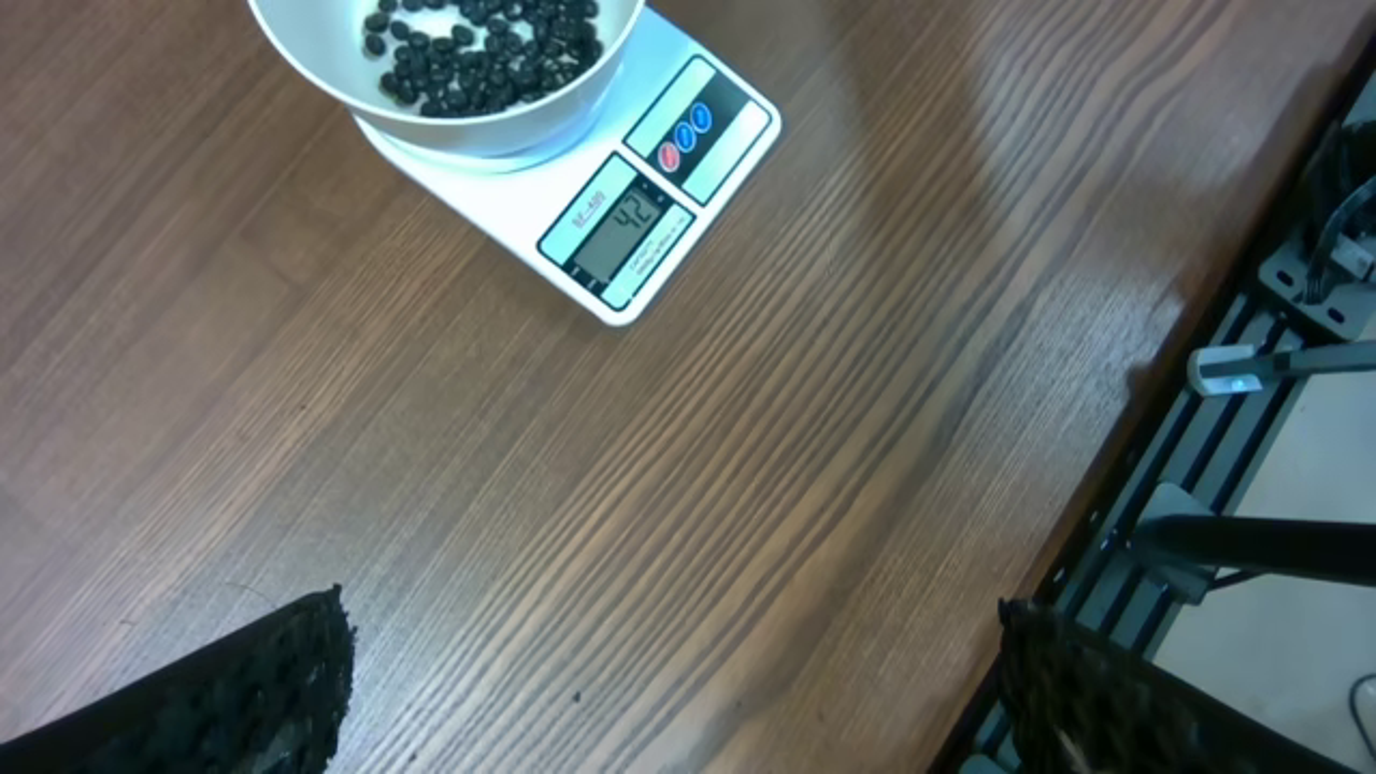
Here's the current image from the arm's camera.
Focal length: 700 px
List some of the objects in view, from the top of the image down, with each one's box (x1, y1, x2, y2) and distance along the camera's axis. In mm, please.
white bowl: [249, 0, 645, 157], 308 mm
white digital kitchen scale: [359, 9, 780, 327], 358 mm

